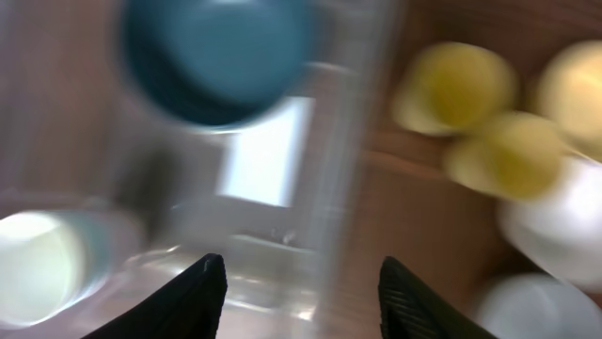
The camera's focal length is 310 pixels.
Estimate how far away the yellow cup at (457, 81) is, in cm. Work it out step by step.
True size: about 7.9 cm
Edge pixels: (446, 134), (466, 44)
Size in the image = sqrt((466 - 446)^2 + (134 - 44)^2) = 92 px
Distance from the camera = focal length * true size / size in the image = 310 * 7.9 / 92 = 26.6 cm
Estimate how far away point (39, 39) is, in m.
0.35
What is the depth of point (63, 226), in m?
0.22
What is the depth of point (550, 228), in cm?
33.9
